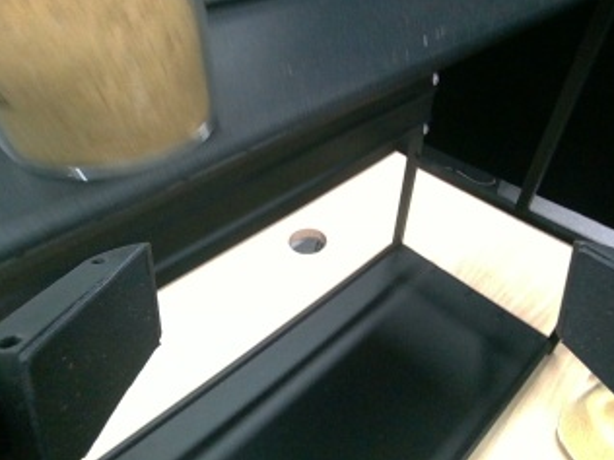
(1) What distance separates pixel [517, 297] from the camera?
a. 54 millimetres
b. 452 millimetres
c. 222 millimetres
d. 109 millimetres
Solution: b.
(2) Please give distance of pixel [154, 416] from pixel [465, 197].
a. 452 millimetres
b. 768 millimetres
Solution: a.
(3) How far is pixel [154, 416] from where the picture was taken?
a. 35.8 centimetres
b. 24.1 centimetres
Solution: a.
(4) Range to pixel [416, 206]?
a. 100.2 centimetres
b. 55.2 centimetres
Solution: b.
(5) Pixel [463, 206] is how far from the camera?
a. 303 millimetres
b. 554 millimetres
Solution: b.
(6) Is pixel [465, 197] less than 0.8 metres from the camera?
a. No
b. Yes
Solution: b.
